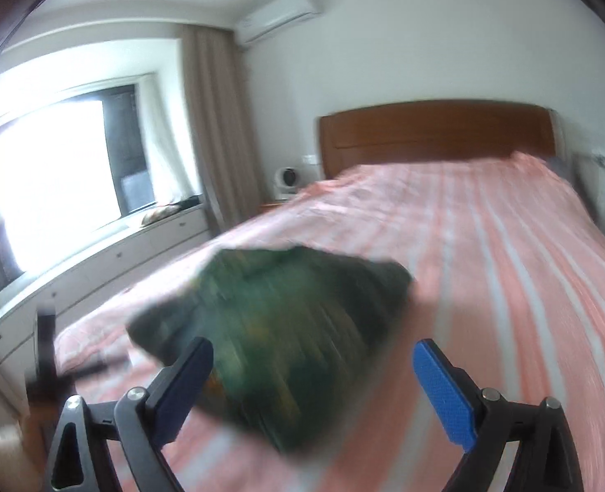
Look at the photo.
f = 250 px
(1) The wooden headboard seen at (432, 128) vs the curtain seen at (213, 128): is the first one nearer the camera? Yes or no?
Solution: Yes
(2) From this vantage point, how far off is the point at (148, 134)? Roughly is fine. Tell me briefly.
Solution: 2.1 meters, roughly.
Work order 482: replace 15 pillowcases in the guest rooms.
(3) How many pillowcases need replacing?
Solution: 15 pillowcases
(4) Is it the point at (294, 475) or the point at (467, 83) that's farther from the camera? Tell me briefly.
Solution: the point at (467, 83)
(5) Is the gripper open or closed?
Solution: The gripper is open.
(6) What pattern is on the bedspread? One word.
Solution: Striped
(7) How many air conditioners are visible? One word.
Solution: One
